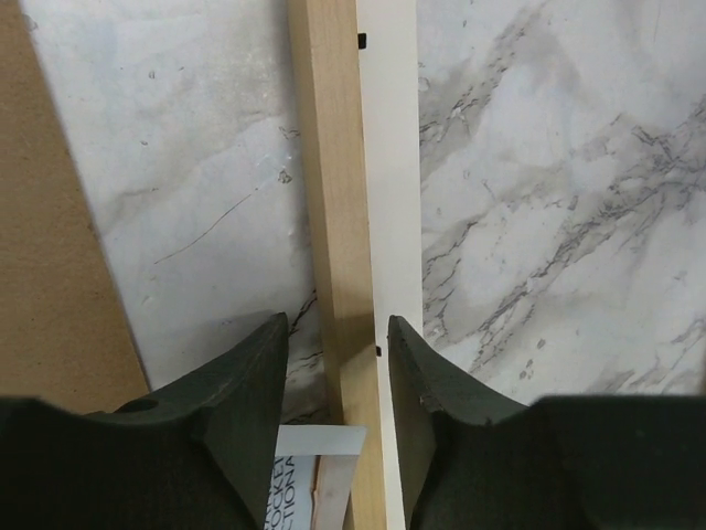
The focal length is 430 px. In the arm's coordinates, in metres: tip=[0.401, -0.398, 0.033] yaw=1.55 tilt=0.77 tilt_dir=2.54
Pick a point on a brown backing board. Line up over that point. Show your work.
Brown backing board: at (67, 352)
Where the gripper would land: (337, 325)
Gap right in the image ≈ -0.080 m
Gap up in the image ≈ 0.001 m
Image right, in the arm's axes = (cos(yaw), sin(yaw)) = (cos(1.55), sin(1.55)) = (0.021, 1.000)
Image up, in the arm's axes = (-sin(yaw), cos(yaw)) = (-1.000, 0.021)
Move = gap right × image right + gap up × image up = -0.080 × (0.021, 1.000) + 0.001 × (-1.000, 0.021) = (-0.003, -0.080) m
New position = tip + move = (0.401, -0.398) + (-0.003, -0.080) = (0.398, -0.478) m
Length of the move = √((-0.003)² + (-0.080)²) = 0.080 m
Lined up already (within 0.02 m)? 0.080 ≥ 0.02, so no
